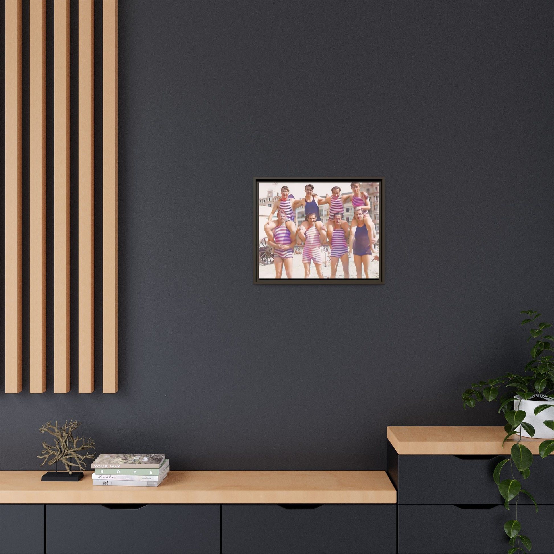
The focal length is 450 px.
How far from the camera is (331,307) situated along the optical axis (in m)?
2.12

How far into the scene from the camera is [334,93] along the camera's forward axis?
6.97ft

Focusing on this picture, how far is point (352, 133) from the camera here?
83.5 inches

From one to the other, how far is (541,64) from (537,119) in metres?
0.26

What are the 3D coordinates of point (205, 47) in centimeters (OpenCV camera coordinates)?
(-33, -108, 212)

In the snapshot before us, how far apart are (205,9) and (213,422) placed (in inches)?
76.3

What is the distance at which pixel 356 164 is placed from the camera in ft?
6.95

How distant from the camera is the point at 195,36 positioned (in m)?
2.12

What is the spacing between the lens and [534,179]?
2127mm

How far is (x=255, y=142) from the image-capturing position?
2.12 m

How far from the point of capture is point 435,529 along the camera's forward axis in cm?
182

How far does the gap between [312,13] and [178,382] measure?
185 centimetres

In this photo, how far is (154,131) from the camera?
2.12 meters

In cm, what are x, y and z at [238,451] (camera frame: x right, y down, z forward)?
(-18, 82, 211)

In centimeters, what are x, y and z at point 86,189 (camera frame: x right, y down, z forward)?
(-87, -40, 205)

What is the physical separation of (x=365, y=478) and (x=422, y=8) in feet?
7.14

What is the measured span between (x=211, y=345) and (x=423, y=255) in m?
1.08

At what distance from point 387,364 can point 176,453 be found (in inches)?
42.2
